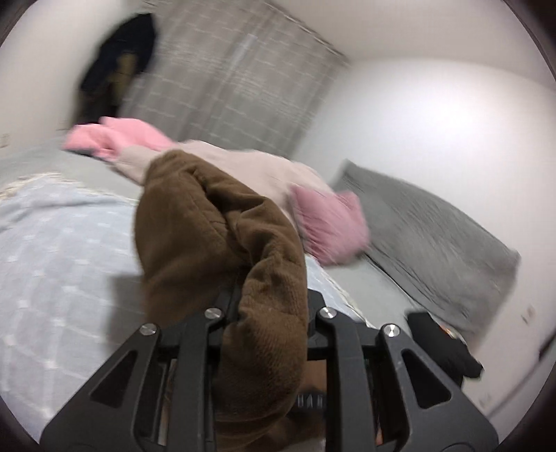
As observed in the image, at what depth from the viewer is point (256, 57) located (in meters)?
1.90

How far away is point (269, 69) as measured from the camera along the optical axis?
202.5 centimetres

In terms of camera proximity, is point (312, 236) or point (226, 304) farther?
point (312, 236)

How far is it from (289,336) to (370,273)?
49.61 inches

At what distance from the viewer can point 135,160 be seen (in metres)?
0.70

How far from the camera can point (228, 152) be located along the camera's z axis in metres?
0.99

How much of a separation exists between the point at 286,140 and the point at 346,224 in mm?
1831

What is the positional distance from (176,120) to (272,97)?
1136 mm

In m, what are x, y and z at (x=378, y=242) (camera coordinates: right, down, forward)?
(0.785, 0.125, 1.379)

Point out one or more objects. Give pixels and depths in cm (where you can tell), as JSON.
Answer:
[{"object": "bed", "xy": [63, 243]}, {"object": "brown garment", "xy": [222, 243]}, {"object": "grey pillow", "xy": [434, 236], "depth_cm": 103.9}]

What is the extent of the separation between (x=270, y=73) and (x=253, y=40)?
0.48 metres

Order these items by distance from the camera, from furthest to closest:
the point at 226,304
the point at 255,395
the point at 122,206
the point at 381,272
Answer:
the point at 381,272, the point at 122,206, the point at 226,304, the point at 255,395

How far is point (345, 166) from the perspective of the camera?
1.87 m

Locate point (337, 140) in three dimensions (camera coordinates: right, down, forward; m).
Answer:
(0.742, -0.901, 2.095)

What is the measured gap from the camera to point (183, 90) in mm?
1847

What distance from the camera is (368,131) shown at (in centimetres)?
175.3

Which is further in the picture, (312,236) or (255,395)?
(312,236)

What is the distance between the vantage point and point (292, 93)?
89.23 inches
